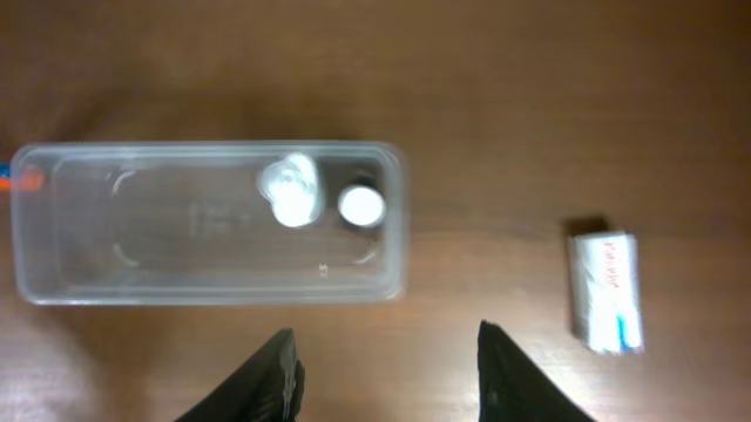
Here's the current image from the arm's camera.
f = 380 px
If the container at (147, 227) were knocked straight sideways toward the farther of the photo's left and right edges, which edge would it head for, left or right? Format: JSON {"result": "right"}
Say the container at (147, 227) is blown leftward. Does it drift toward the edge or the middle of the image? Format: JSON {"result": "the edge"}
